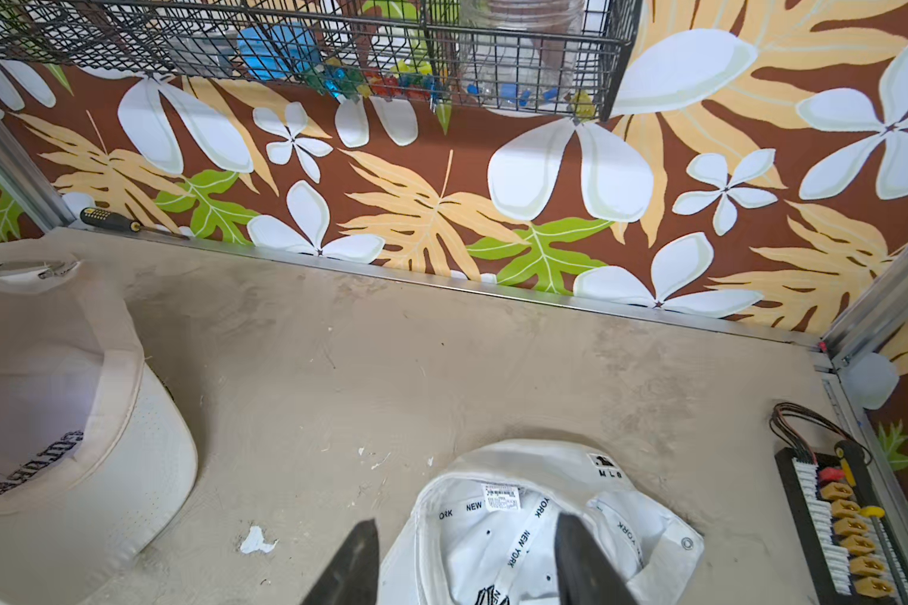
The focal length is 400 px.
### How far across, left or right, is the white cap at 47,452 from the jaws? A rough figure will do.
left 363 mm

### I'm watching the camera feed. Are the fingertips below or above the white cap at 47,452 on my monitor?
below

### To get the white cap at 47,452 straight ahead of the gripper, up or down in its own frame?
down

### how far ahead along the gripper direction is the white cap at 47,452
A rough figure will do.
195 mm

